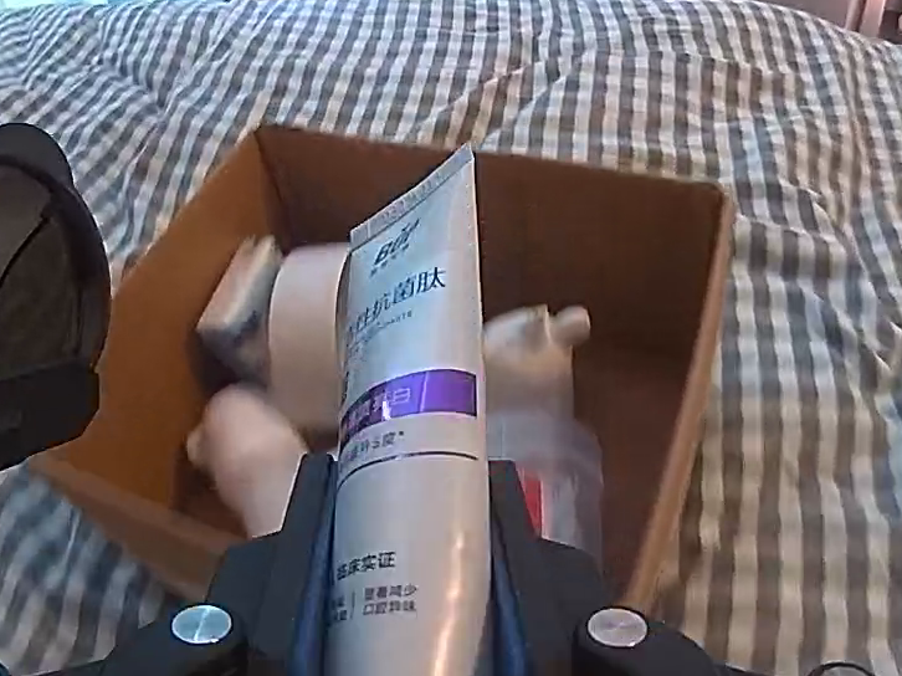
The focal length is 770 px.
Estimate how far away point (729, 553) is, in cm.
27.3
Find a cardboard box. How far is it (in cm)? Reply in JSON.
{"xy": [637, 251], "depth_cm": 31.0}
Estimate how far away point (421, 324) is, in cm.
11.5
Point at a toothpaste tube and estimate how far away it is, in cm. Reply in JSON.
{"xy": [409, 543], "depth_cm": 9.1}
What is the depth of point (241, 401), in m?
0.326
